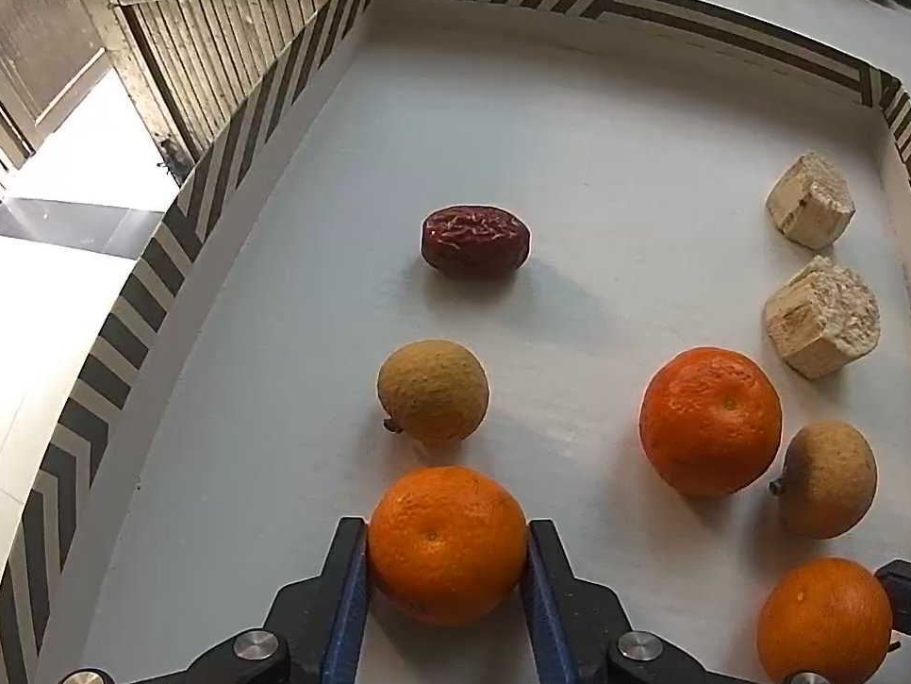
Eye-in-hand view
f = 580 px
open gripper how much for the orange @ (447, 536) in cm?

roughly 3.0 centimeters

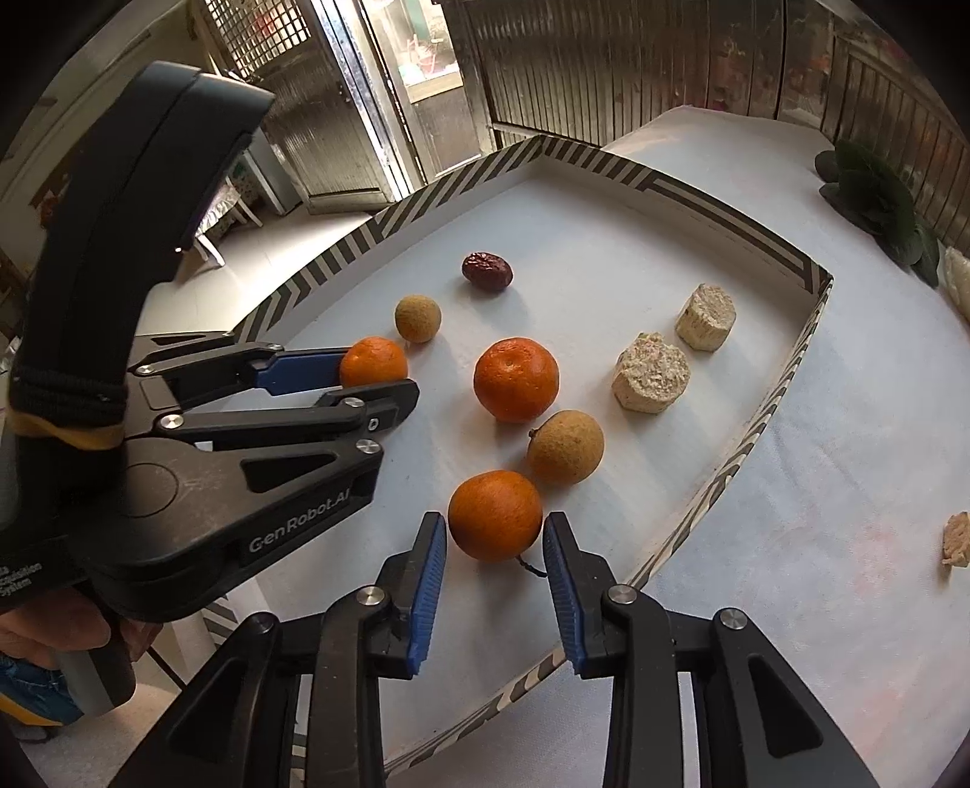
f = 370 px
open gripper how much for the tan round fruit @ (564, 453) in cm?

roughly 2.7 centimeters

